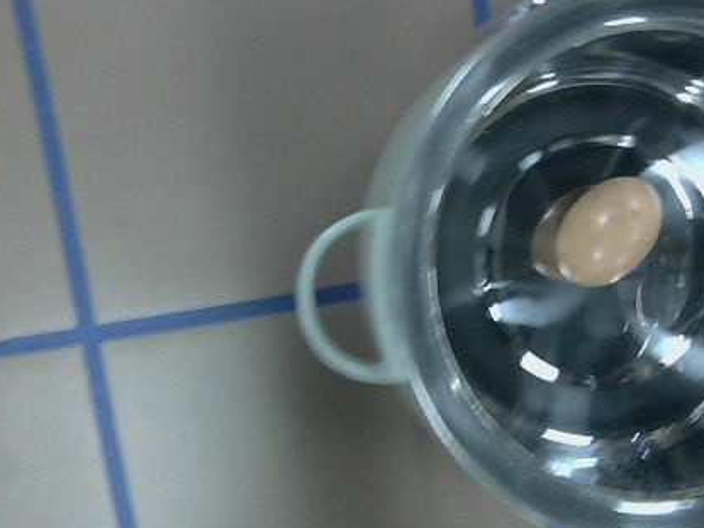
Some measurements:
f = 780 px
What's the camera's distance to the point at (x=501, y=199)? 0.396 m
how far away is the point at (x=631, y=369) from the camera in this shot 0.406 m
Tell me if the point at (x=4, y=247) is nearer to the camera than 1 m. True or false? true
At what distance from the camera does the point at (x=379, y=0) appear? 0.430 m
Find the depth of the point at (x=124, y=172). 0.425 m
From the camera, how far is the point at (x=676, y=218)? 0.402 m
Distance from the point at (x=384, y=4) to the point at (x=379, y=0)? 0.003 m
